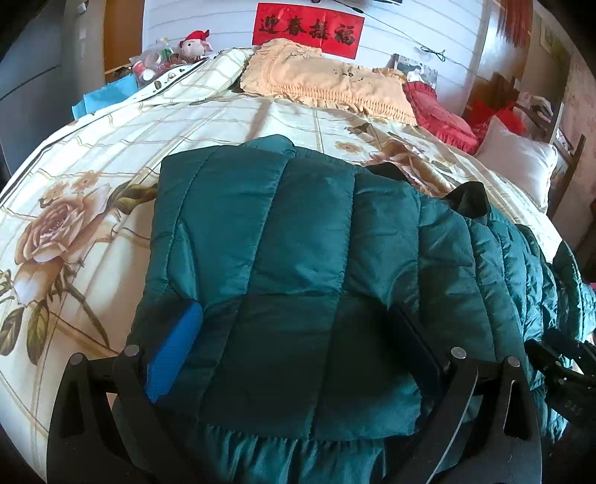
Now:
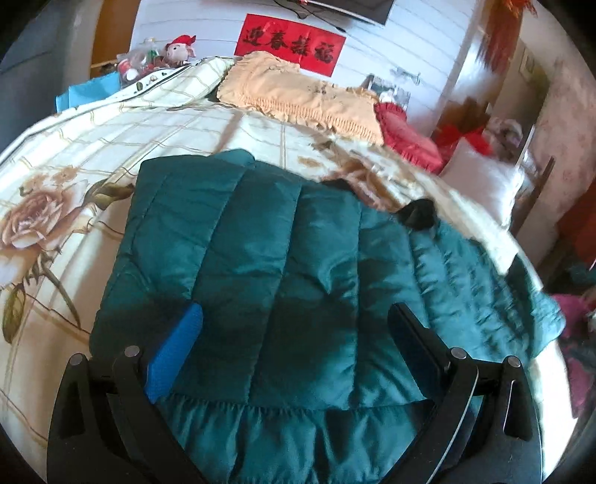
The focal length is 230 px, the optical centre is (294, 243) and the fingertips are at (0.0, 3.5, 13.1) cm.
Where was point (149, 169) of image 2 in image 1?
[175, 163]
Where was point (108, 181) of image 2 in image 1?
[132, 183]
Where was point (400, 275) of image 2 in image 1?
[464, 279]
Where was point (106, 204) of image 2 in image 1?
[130, 208]
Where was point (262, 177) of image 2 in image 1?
[307, 163]
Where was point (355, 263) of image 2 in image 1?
[416, 272]
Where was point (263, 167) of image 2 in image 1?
[303, 154]
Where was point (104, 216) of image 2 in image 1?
[129, 221]
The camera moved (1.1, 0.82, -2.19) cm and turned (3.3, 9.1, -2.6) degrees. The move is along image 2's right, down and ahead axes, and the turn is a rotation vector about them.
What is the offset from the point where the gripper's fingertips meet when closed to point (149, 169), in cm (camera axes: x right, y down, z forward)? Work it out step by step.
Match in image 1: (175, 163)
Lens distortion: too large to triangulate
Depth ≈ 15.2 cm
Right of the camera ≈ -11.8 cm
Down from the camera ≈ -6.0 cm
Offset = (right, down, depth) - fingertips = (-11.8, -6.0, 15.2) - (0.0, 3.5, 13.1) = (-11.8, -9.5, 2.1) cm
Between the fingers? no
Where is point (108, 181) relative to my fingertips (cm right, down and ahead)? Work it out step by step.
Match in image 1: (132, 183)
Lens distortion: too large to triangulate
Depth ≈ 20.5 cm
Right of the camera ≈ -22.8 cm
Down from the camera ≈ -7.6 cm
Offset = (right, down, depth) - fingertips = (-22.8, -7.6, 20.5) - (0.0, 3.5, 13.1) = (-22.8, -11.1, 7.4) cm
Between the fingers? no
